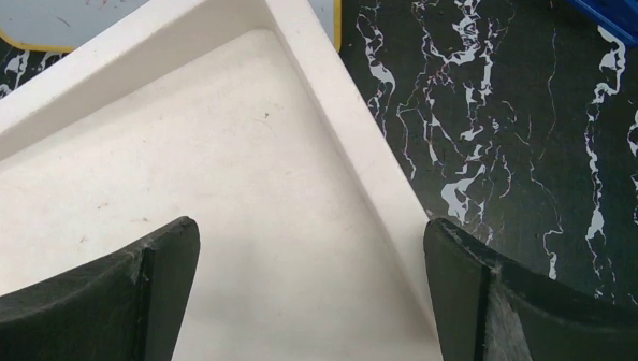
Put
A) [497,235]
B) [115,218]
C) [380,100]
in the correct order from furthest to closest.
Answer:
[380,100]
[497,235]
[115,218]

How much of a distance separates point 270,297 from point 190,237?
6.1 cm

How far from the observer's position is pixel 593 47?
43.4 cm

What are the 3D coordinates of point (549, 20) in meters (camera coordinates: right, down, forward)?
(0.225, -0.156, 0.443)

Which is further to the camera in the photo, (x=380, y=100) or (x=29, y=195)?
(x=380, y=100)

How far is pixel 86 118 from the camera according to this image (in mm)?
214

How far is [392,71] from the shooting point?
1.485ft

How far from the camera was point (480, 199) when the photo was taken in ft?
1.392

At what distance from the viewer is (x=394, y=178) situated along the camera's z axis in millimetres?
156

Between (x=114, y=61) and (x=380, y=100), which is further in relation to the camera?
(x=380, y=100)

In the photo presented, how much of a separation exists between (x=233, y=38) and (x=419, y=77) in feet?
0.907

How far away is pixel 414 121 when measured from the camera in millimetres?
442

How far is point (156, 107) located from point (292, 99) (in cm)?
6.2

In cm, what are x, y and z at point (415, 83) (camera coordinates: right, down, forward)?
(9.4, -9.5, 44.8)

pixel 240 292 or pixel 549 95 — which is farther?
pixel 549 95

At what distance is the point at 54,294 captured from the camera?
8.5 cm

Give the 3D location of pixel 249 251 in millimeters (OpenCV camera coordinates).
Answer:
(-29, 30, 196)

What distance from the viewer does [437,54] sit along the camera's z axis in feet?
1.477

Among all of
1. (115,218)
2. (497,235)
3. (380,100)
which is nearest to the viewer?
(115,218)

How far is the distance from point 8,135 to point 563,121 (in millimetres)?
428

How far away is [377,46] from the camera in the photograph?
0.458 meters

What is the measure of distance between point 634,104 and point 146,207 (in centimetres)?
43.6

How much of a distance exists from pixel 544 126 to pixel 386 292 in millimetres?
320
